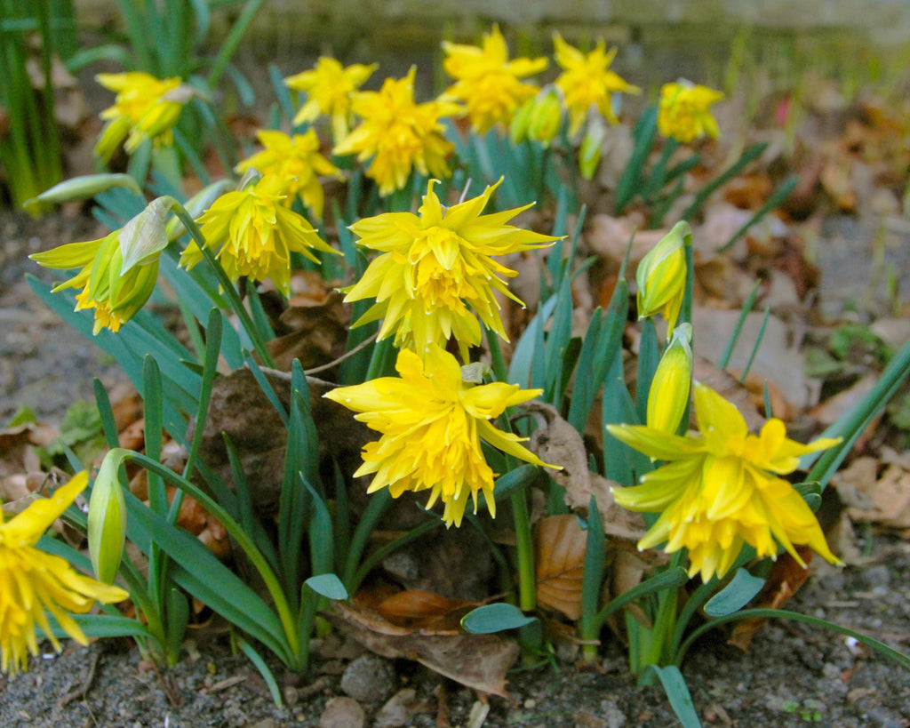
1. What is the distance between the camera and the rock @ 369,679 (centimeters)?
33.7 cm
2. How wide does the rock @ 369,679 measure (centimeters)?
1.2 cm
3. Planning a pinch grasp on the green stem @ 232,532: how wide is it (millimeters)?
3 mm
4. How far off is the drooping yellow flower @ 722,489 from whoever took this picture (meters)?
0.251 m
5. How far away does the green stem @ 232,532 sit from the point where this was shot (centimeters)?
31.0 cm
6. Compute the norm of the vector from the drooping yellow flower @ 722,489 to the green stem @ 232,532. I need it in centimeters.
12.1 cm
